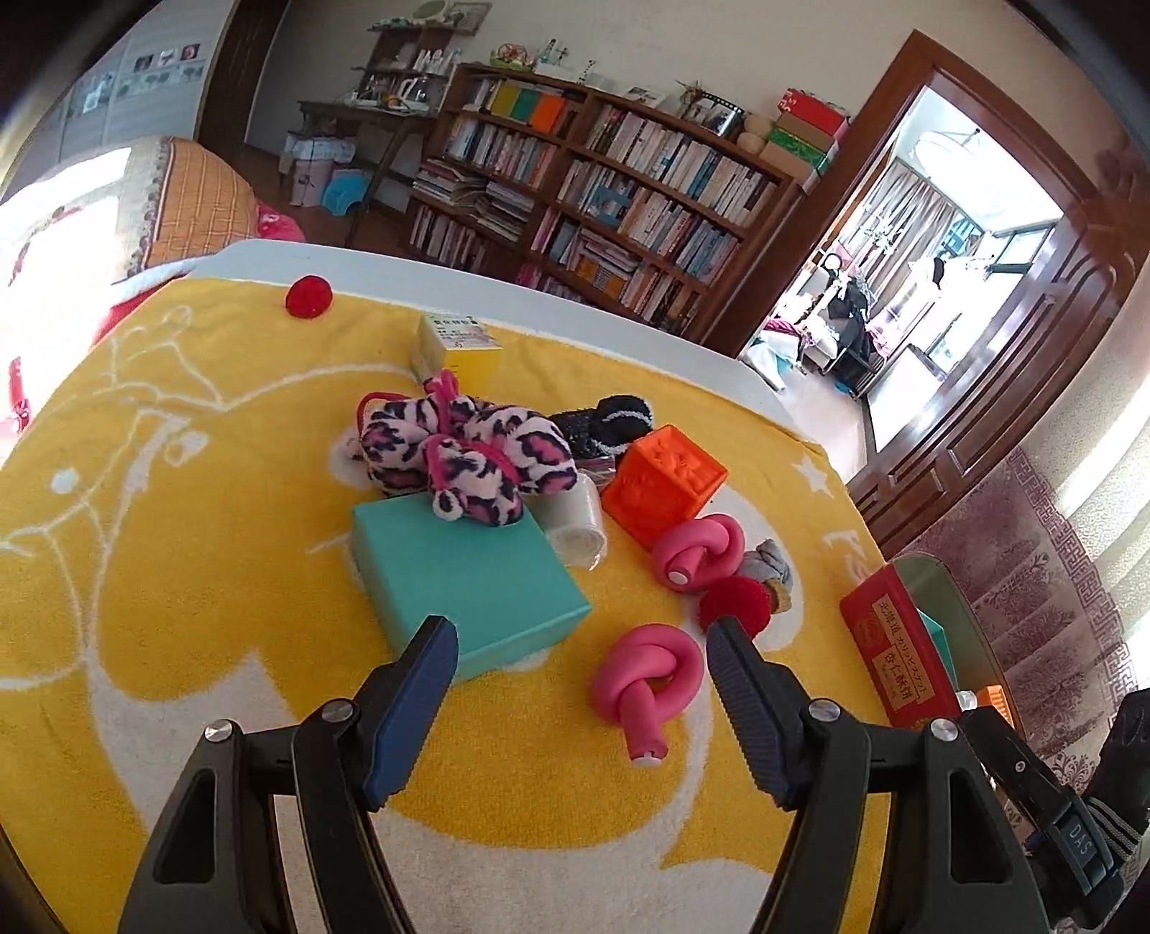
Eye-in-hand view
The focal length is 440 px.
Which sits in front relative to the camera, the teal box seen at x=509, y=598 or the small red pom-pom seen at x=309, y=297?
Answer:
the teal box
Jaw opening for the big orange cube seen at x=668, y=478? (in centimetres)
Answer:
Best guess: 5.4 centimetres.
How far is the big orange cube seen at x=668, y=478 from the small red pom-pom seen at x=309, y=297? (in centimetres)
Answer:
I'd say 31.4 centimetres.
depth of the bookshelf seen at x=581, y=192
(in centimetres)
Answer:
I'd say 142.4 centimetres.
